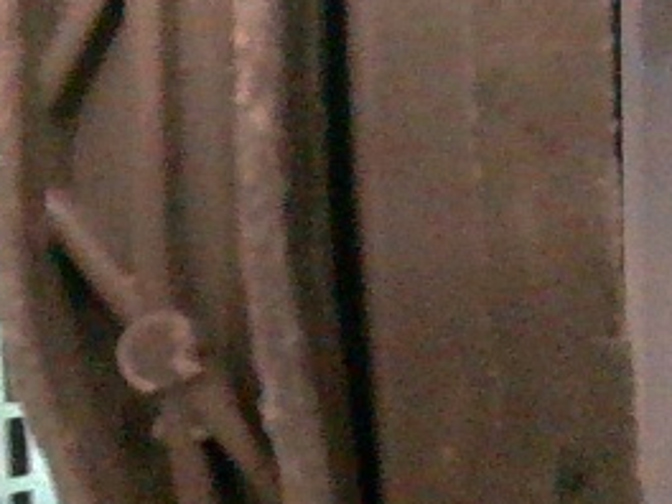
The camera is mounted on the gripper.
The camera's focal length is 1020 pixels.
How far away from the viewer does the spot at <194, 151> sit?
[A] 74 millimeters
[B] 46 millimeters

[A] 74 millimeters

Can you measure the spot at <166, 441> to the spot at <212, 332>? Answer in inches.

0.4 inches

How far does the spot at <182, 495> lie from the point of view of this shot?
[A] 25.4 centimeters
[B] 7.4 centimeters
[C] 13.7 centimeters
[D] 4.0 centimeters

[B] 7.4 centimeters

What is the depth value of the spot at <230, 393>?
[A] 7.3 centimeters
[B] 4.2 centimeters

[A] 7.3 centimeters

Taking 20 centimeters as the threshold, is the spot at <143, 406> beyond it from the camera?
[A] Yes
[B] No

[B] No

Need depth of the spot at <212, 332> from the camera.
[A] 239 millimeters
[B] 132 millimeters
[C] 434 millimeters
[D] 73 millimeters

[D] 73 millimeters

